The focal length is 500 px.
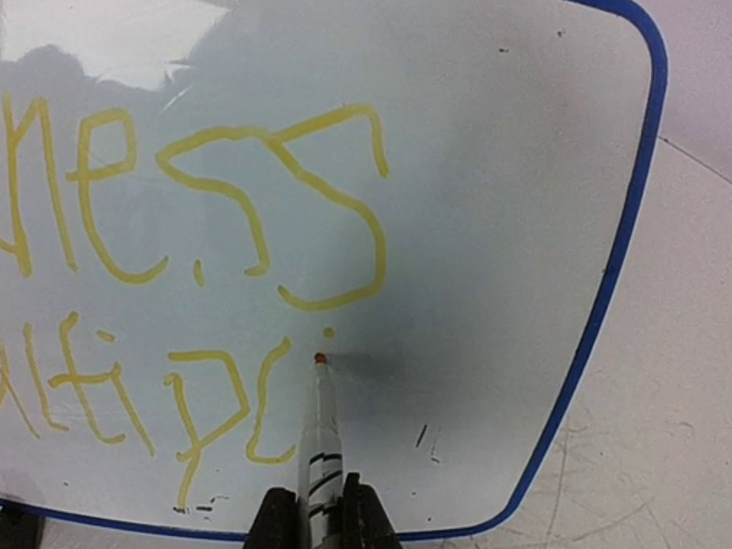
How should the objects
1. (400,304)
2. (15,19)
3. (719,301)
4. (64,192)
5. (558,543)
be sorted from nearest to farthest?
(15,19) → (64,192) → (400,304) → (558,543) → (719,301)

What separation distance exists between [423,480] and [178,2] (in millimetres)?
167

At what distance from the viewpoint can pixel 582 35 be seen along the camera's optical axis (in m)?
0.105

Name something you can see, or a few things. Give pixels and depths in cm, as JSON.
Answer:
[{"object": "marker", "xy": [322, 438], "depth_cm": 10.7}, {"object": "whiteboard", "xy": [487, 127], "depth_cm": 11.5}]

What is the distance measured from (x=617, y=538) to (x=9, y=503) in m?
0.305

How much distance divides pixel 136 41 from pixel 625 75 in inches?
4.74

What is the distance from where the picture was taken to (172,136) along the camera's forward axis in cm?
10.7

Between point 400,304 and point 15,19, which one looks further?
point 400,304

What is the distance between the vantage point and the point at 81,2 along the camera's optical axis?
8.8 centimetres

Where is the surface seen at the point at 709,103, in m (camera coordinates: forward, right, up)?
(0.416, 0.364, 0.172)

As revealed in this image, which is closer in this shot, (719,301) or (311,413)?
(311,413)

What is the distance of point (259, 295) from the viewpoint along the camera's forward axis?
0.130m

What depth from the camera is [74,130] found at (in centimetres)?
10.2

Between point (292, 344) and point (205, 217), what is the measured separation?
44 millimetres

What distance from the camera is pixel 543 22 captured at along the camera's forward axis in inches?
4.05

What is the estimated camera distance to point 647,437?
261 mm

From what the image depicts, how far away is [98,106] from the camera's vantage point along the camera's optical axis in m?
0.101

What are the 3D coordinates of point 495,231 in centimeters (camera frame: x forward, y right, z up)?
(12.8, 3.4, 1.1)
